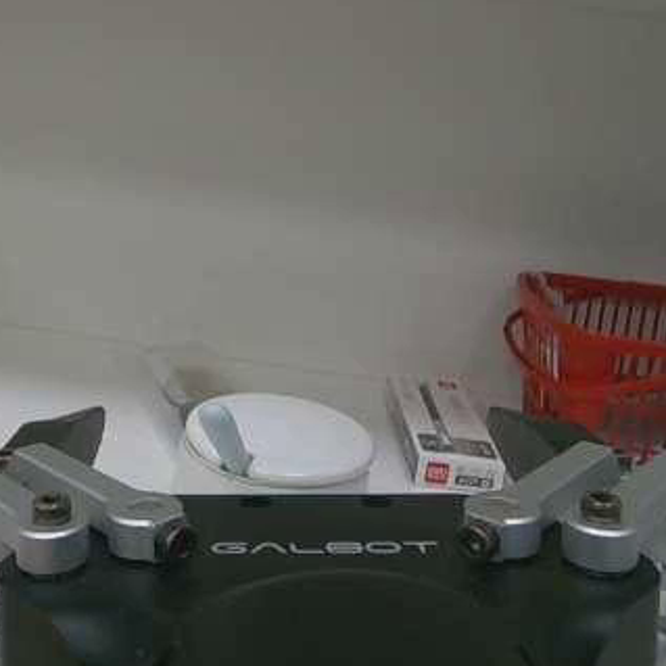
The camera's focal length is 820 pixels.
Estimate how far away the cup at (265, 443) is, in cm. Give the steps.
Real span: about 8.5 cm
Opposite edges: (178, 443), (372, 443)
Span in the image = 372 - 178 = 194 px
Depth = focal length * real span / span in the image = 820 * 8.5 / 194 = 35.9 cm
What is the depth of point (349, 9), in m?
0.653
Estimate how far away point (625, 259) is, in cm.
66.9
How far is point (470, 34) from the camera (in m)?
0.647
